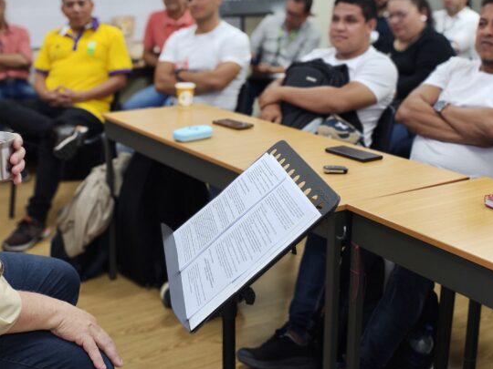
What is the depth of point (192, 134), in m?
2.344
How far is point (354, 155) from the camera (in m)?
2.068
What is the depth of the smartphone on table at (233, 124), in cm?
254.5
